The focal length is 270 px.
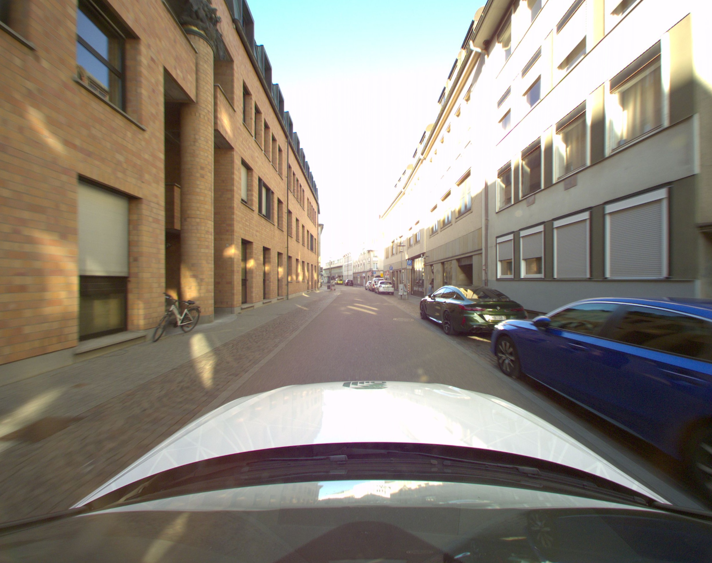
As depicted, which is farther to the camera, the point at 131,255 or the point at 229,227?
the point at 229,227

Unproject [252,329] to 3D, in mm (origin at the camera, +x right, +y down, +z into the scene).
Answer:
(-3432, 1560, 8461)

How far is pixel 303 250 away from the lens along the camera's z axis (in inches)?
1100

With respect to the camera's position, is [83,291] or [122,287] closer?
[83,291]

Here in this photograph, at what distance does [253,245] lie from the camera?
14.0 metres

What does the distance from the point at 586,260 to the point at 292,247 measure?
65.6 feet

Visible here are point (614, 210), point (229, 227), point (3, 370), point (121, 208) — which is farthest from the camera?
point (229, 227)

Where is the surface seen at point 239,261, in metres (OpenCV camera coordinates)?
(-5.55, -0.85, 12.14)

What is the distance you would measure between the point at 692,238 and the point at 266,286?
16991 mm

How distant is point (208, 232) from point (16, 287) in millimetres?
5581

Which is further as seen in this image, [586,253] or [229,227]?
[229,227]

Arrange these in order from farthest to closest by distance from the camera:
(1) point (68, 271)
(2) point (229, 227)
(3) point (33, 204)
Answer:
(2) point (229, 227) → (1) point (68, 271) → (3) point (33, 204)

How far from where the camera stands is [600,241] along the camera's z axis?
6158 millimetres

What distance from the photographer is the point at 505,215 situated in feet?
33.3

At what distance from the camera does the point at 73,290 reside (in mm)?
4763

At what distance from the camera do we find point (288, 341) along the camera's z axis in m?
6.73

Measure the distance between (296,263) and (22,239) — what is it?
2174 cm

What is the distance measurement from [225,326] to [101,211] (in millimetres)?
4414

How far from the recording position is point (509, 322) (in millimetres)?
4436

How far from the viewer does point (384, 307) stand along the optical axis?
45.6ft

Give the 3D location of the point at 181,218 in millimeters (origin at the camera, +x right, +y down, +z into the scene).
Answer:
(-7111, -2405, 10569)

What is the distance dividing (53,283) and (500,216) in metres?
12.5

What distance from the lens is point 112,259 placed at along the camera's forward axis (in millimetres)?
5897
